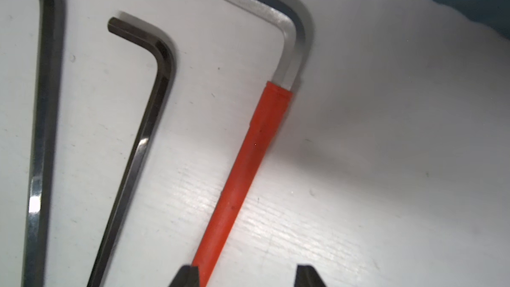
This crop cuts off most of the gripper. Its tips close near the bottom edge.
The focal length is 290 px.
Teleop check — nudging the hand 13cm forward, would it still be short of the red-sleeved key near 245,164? no
